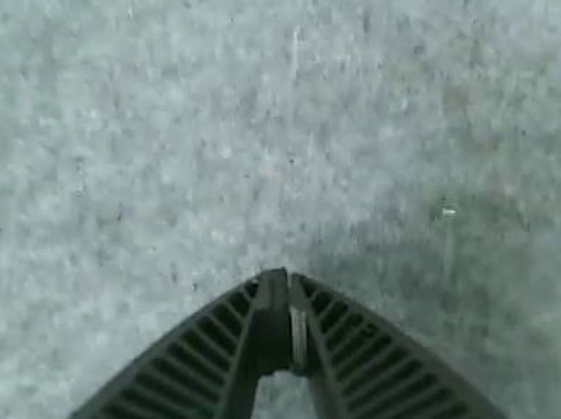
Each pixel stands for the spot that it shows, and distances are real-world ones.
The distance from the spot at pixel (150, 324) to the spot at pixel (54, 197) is 3.7cm.
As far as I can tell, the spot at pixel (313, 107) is 16.6cm from the camera.
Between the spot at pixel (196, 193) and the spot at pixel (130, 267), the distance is 2.2cm.
